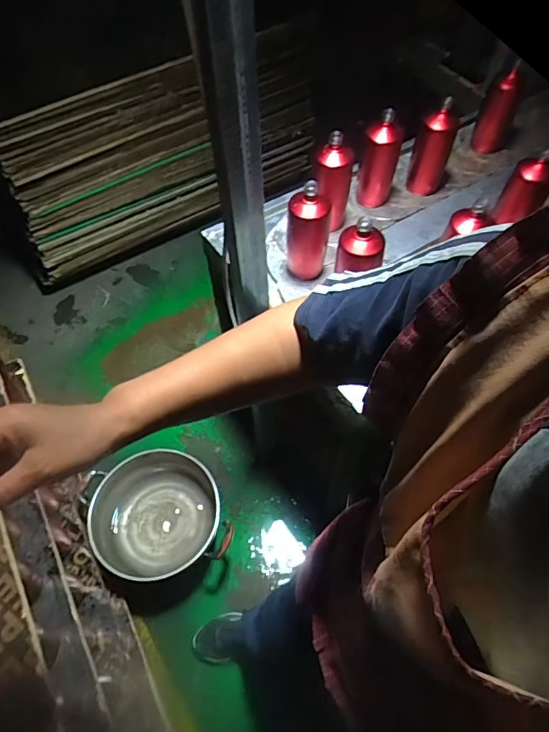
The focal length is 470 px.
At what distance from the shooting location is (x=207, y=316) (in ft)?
5.94

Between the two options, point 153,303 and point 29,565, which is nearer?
point 29,565

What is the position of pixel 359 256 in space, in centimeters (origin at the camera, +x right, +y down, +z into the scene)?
(14.4, -18.4, 79.5)

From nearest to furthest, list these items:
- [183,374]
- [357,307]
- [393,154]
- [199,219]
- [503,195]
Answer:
[357,307] → [183,374] → [503,195] → [393,154] → [199,219]

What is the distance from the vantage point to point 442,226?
1.06 metres

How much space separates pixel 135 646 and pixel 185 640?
122 mm

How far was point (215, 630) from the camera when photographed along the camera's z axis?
3.747ft

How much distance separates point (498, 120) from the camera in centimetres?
114.7

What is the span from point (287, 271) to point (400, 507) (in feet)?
2.44

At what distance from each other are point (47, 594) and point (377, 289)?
783 mm

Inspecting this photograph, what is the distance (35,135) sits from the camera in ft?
4.66

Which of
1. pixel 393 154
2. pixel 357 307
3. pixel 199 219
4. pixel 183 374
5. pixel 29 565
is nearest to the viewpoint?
pixel 357 307

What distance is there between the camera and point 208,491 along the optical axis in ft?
4.46

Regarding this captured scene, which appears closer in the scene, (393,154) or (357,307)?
(357,307)

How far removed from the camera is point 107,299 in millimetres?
1803

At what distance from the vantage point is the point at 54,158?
1473 mm

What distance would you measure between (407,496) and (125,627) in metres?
1.10

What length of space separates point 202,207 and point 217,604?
4.797 ft

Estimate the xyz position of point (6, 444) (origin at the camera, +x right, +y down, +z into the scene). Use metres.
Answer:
(-0.187, 0.055, 0.330)

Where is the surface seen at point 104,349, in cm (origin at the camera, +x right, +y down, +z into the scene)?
(-62.7, -6.2, 173.9)

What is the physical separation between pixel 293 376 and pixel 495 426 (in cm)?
21.4

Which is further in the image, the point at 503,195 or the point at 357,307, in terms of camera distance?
the point at 503,195

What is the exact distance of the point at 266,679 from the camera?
1.02 meters
